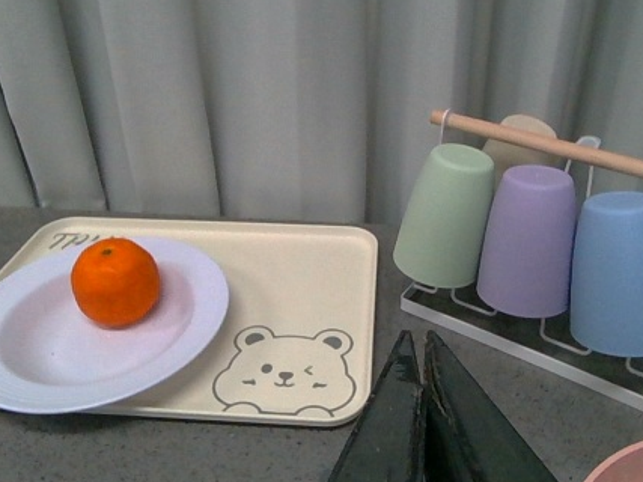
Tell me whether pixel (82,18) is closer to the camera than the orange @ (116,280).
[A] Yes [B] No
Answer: [B] No
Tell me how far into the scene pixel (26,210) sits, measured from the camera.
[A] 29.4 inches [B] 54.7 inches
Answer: [A] 29.4 inches
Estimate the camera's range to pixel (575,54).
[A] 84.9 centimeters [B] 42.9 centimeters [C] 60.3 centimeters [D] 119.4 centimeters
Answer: [C] 60.3 centimeters
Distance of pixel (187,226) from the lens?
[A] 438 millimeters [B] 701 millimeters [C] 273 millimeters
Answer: [B] 701 millimeters
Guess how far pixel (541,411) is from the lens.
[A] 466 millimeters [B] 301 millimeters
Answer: [A] 466 millimeters
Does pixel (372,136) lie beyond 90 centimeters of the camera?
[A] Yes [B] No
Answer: [B] No
